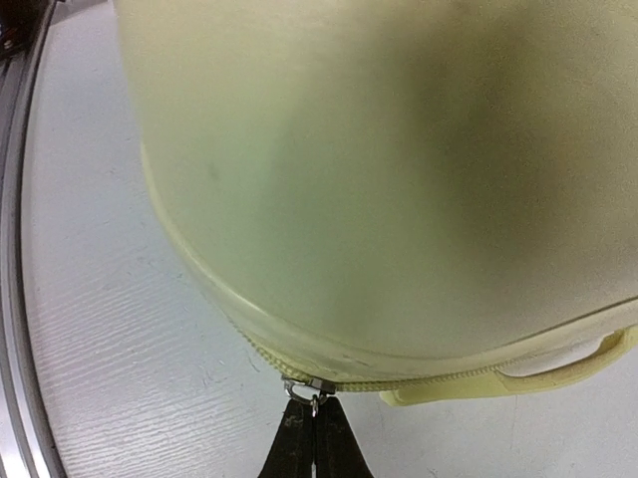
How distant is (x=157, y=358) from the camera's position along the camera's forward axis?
189mm

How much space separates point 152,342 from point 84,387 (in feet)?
0.190

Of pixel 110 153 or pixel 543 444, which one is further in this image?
pixel 110 153

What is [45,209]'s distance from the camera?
0.723ft

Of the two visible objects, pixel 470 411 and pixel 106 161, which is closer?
pixel 470 411

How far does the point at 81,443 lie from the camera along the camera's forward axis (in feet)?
0.505

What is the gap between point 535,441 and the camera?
7.38 inches

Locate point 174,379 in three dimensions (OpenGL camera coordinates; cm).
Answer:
(-8.3, -8.4, -18.5)

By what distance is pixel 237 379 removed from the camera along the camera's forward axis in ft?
0.628

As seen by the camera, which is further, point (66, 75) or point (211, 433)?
point (66, 75)

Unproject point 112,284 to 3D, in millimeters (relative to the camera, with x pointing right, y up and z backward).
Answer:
(-135, -30, -205)

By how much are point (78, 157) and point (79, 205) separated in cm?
5.3

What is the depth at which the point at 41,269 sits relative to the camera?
7.83 inches

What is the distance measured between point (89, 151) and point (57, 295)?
130 millimetres

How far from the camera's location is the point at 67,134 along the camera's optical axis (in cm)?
25.6

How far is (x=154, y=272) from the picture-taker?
214mm

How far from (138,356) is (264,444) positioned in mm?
94
